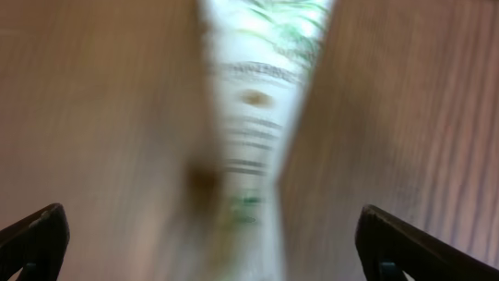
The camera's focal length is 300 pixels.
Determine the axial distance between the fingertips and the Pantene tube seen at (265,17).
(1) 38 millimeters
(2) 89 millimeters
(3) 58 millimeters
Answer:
2
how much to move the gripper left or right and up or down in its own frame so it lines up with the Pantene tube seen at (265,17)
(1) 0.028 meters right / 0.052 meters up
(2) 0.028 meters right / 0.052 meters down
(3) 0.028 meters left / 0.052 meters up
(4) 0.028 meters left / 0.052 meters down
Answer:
1
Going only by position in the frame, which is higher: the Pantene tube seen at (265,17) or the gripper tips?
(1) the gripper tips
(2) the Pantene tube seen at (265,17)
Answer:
2
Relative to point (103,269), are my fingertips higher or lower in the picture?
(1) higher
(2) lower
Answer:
1
